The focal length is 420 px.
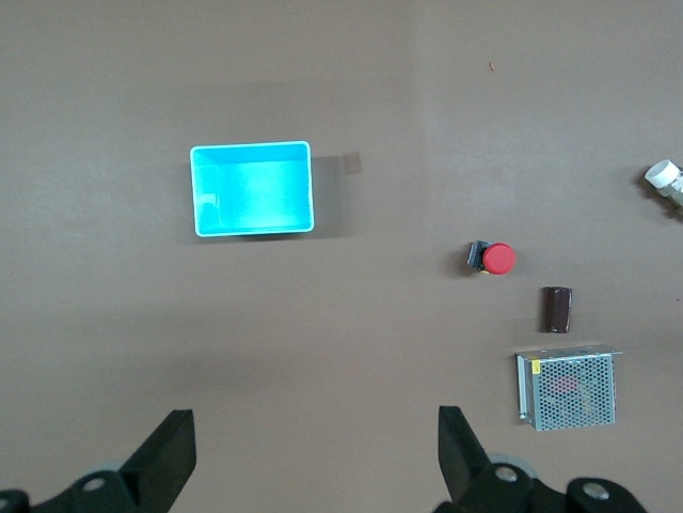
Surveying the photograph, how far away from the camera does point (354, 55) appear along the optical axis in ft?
1.819

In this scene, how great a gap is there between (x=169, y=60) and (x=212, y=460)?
1.832ft

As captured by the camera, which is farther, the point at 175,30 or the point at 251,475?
the point at 251,475

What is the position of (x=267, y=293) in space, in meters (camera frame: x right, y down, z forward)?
(-0.107, 0.045, 0.574)

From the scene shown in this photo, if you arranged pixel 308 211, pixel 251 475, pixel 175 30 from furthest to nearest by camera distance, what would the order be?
pixel 251 475 > pixel 175 30 > pixel 308 211

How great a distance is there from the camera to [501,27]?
1.814ft

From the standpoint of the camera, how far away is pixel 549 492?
106 mm

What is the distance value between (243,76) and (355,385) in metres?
0.451

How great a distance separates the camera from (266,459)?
0.590 meters

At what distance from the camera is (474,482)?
10.6 centimetres

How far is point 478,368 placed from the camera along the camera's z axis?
1.915 feet

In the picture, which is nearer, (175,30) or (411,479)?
(175,30)

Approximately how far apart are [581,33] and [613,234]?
0.276m

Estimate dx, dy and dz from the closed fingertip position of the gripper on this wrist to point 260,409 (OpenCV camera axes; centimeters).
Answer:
(-10.9, 14.8, 42.1)

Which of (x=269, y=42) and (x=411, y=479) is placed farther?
(x=411, y=479)

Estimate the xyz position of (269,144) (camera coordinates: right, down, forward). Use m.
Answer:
(-0.090, -0.139, 0.494)

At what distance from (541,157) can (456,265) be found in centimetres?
18.8

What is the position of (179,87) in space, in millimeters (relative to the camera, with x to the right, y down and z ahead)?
(-223, -235, 556)

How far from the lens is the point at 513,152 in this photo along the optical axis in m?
0.565

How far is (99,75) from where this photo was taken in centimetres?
55.3

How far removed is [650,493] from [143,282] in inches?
30.96

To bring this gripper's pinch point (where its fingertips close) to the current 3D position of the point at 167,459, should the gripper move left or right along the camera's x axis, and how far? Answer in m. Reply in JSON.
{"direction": "left", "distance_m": 0.044}

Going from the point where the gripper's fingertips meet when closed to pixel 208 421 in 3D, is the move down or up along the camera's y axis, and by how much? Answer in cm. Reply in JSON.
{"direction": "down", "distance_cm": 16.6}

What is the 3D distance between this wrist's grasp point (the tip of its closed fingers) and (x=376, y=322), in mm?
418

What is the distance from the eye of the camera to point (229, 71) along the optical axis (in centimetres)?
55.5

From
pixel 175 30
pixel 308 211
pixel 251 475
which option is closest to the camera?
pixel 308 211

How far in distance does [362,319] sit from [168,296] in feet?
0.893
